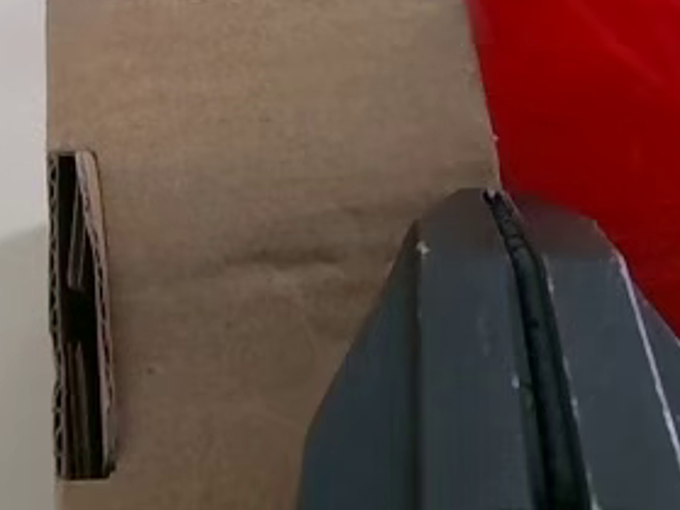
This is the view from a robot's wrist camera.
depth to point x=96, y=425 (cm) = 9.2
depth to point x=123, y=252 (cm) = 10.2
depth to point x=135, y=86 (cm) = 11.1
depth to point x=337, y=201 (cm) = 10.6
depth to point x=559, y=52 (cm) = 11.5
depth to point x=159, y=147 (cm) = 10.8
